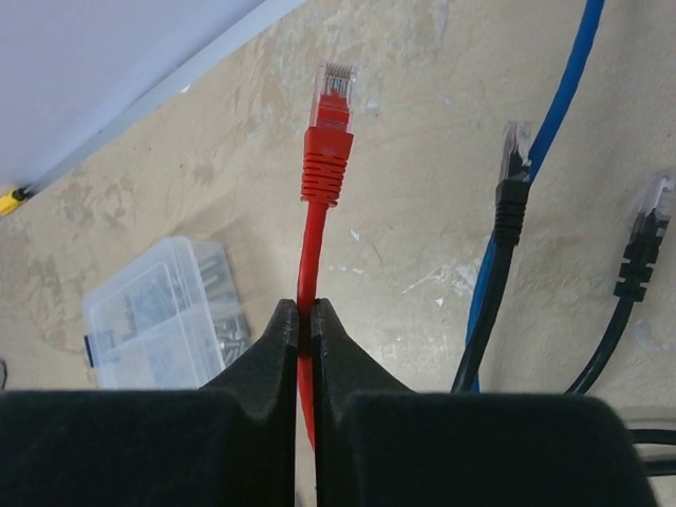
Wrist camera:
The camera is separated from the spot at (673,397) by 6.9 inches.
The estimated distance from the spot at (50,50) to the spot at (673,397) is 15.9 inches.
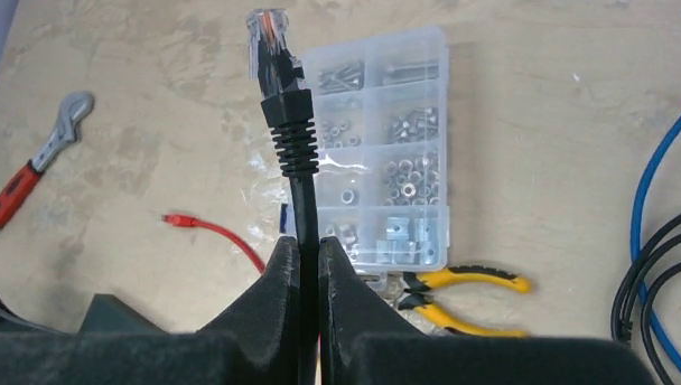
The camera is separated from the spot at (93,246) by 22.3 inches.
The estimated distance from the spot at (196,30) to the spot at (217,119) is 5.0 inches.
